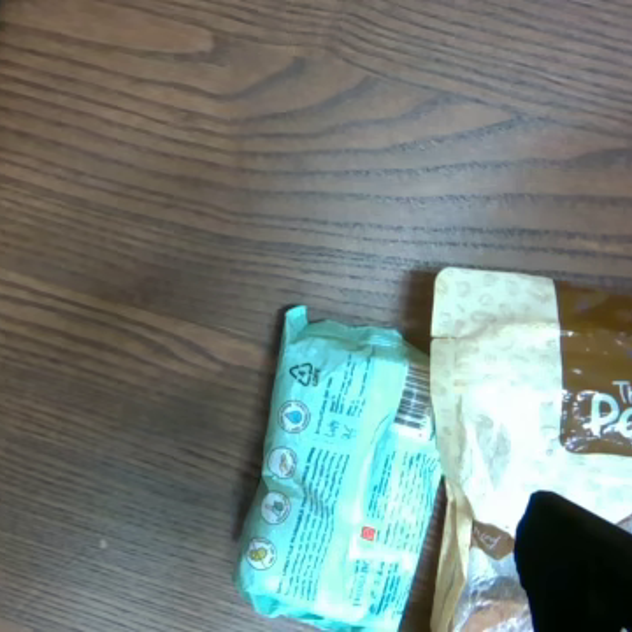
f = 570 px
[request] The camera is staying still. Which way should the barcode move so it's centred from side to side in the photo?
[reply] left
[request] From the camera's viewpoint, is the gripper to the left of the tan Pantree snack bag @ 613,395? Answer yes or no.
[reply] yes
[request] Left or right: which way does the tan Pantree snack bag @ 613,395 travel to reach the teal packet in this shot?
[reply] left
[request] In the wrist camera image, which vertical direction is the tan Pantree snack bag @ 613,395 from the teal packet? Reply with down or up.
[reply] up
